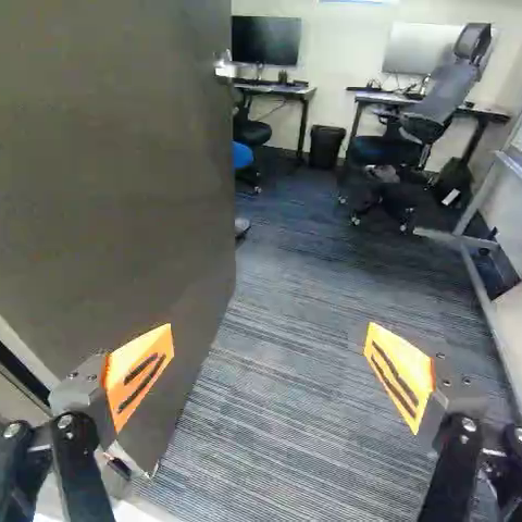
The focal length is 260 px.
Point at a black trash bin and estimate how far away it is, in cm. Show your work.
Pixel: (326, 138)
Edges: (311, 146), (339, 148)
Size in the image = sqrt((339 - 311)**2 + (148 - 146)**2) = 28 px
Real size ~ 31.0 cm
Depth = focal length * real size / size in the image = 260 * 31.0 / 28 = 287.9 cm
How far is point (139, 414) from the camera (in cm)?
66.3
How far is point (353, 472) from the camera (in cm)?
84.3
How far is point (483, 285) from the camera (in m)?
1.452
